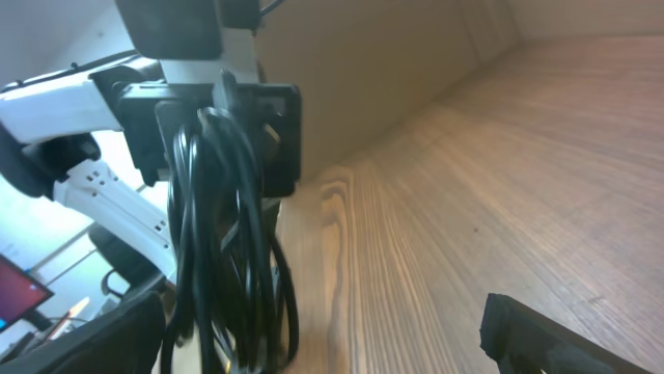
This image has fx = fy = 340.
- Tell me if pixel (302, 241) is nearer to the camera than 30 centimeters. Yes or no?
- no
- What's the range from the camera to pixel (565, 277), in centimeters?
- 31.4 centimeters
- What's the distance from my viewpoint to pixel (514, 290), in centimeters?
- 33.6 centimeters
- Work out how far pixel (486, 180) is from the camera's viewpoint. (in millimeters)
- 502 millimeters
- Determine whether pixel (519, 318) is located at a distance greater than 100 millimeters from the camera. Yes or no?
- no
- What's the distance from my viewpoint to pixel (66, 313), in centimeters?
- 142.7 centimeters
